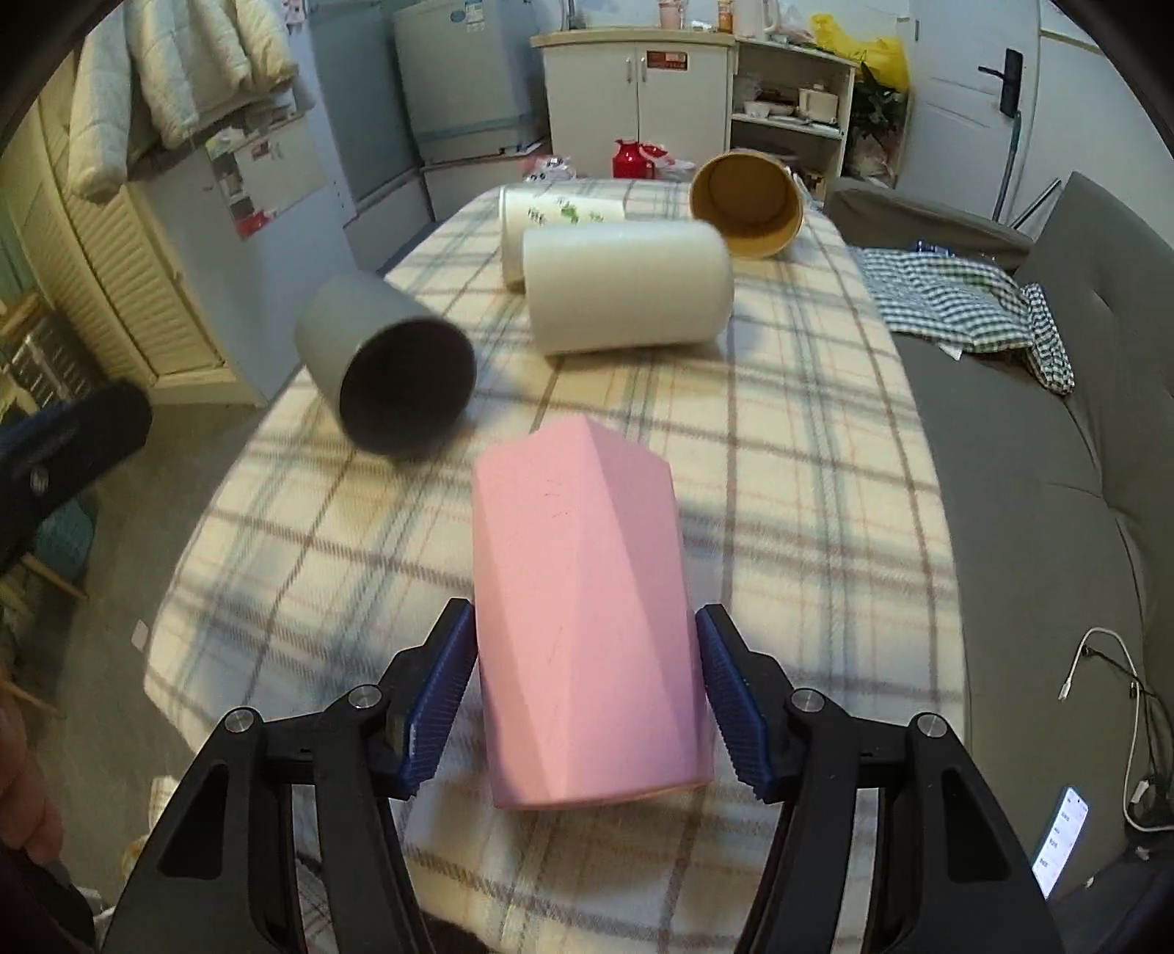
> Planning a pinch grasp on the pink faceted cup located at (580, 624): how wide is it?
2.1 in.
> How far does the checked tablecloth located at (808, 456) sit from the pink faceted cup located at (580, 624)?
6.0 in.
